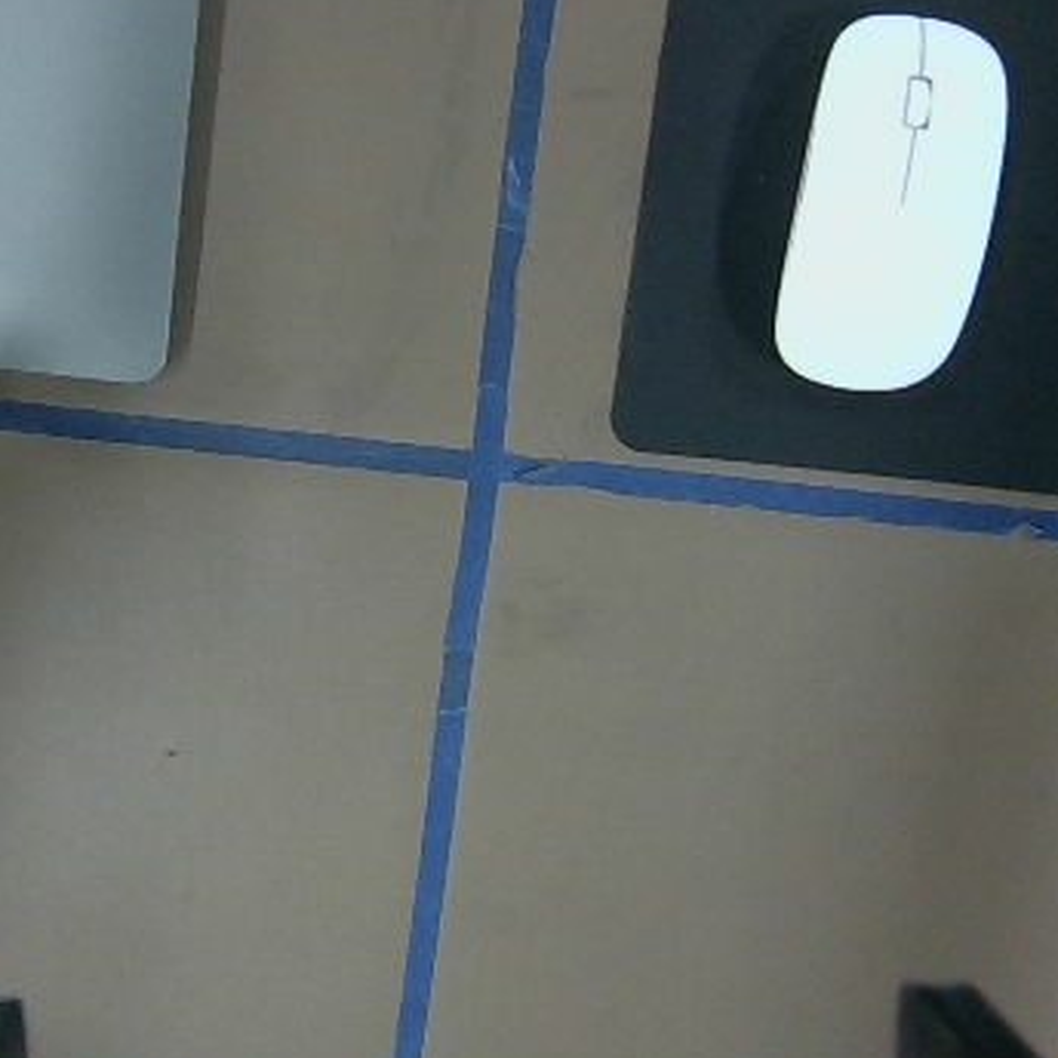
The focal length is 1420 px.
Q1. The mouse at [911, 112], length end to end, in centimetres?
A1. 11.4 centimetres.

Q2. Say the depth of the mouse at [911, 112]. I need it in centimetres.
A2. 42.2 centimetres.

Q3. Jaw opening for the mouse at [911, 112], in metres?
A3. 0.058 metres.

